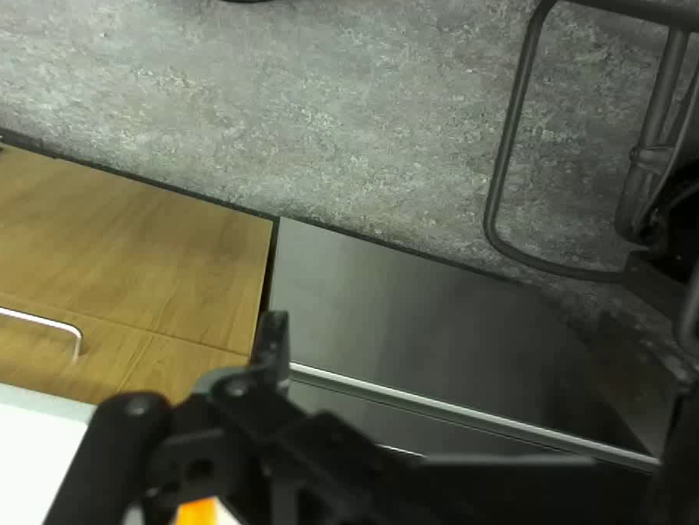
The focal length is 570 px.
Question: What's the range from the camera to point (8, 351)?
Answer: 53.7 centimeters.

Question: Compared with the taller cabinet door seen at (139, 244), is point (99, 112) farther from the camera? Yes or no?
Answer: Yes.

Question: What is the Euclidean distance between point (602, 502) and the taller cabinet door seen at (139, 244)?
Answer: 86.7 centimeters.

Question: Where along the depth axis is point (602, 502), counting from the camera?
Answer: 8.8 centimeters.

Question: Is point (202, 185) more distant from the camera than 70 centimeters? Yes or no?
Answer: Yes.

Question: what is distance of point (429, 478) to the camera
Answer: 8.6 centimeters.

